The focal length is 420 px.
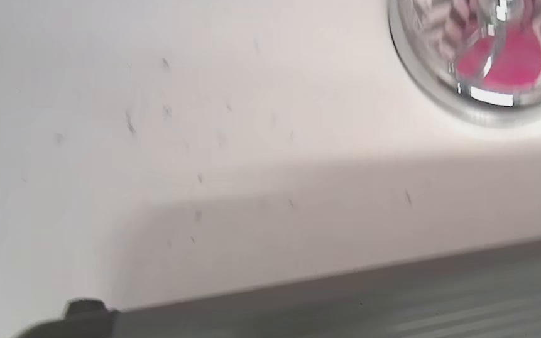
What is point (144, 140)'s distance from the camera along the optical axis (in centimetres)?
29.6

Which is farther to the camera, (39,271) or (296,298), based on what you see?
(39,271)

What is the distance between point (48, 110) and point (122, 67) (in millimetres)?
52

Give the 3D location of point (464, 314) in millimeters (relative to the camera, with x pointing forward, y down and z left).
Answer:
(156, 55, -80)

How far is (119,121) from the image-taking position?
302 mm

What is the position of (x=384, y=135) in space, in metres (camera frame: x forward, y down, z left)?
(0.291, -0.021, -0.080)

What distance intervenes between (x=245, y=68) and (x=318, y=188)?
9.5 centimetres

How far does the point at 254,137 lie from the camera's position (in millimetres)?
294

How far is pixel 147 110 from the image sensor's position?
305 millimetres

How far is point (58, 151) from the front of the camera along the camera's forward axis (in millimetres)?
296

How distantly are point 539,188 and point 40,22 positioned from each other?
354 millimetres

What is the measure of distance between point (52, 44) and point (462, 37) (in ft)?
0.899

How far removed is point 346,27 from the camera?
0.325m

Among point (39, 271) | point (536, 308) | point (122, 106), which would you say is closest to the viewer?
point (536, 308)

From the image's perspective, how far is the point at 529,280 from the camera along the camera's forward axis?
0.159 meters

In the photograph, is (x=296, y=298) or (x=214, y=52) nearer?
(x=296, y=298)

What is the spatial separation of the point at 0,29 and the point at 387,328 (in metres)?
0.309

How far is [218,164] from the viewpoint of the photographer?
0.288 m

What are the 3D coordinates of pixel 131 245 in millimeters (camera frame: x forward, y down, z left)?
(271, 46, 82)

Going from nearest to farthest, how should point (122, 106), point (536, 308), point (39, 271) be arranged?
point (536, 308), point (39, 271), point (122, 106)

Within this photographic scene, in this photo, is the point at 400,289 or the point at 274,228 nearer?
the point at 400,289

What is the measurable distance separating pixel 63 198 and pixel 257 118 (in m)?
0.127

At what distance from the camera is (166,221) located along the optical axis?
27.6 cm
